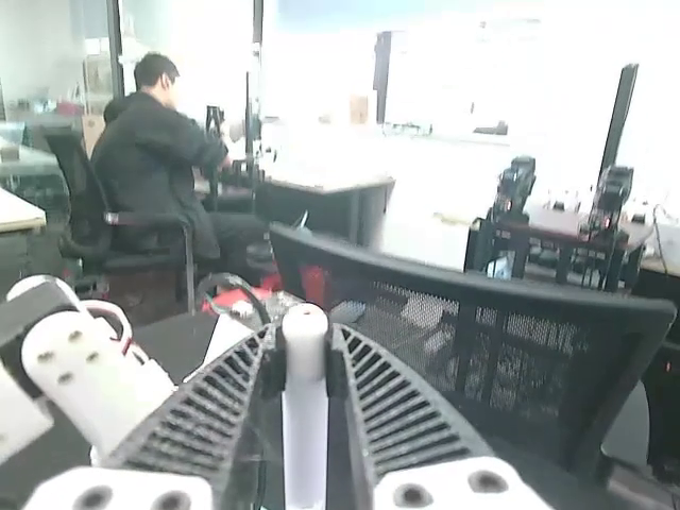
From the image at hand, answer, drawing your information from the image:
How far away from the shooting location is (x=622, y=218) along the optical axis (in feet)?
4.303

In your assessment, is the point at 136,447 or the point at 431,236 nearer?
the point at 136,447

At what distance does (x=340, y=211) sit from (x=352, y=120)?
1.993ft

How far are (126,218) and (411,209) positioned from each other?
4.890 ft

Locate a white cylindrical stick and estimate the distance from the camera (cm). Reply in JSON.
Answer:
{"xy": [305, 404], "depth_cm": 12.8}

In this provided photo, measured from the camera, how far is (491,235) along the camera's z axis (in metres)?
1.367

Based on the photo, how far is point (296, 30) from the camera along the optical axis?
2.973 metres

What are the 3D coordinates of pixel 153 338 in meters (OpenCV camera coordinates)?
(-0.266, 0.131, 0.711)

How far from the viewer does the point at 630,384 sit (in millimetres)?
492

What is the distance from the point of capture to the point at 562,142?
2.125 metres

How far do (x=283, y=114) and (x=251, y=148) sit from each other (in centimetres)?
47.4

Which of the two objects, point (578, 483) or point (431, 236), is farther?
point (431, 236)

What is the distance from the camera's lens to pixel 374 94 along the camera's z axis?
2702 mm

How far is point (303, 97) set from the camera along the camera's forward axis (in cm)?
302.7

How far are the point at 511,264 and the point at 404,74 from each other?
5.126 feet

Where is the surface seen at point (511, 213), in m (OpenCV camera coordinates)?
(0.482, -0.098, 1.312)

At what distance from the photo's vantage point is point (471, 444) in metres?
0.084

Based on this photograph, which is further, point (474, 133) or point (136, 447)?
point (474, 133)
